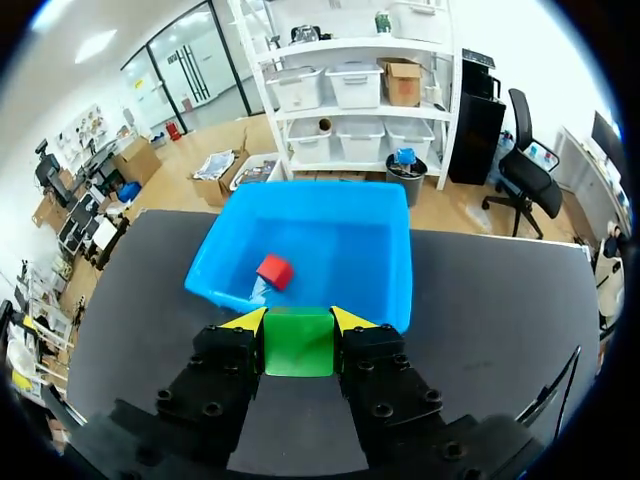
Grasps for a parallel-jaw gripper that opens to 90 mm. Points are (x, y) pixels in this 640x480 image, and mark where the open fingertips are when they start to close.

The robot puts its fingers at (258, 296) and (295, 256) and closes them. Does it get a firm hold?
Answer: Yes

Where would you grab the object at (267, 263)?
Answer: [[268, 300], [286, 254]]

